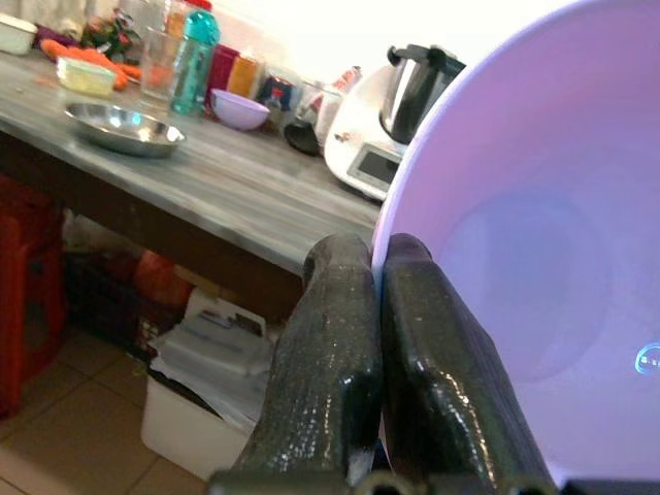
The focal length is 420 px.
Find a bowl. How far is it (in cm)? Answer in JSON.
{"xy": [241, 113], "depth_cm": 92.4}
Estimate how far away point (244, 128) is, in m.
0.948
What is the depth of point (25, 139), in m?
0.487
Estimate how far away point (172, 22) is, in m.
1.023
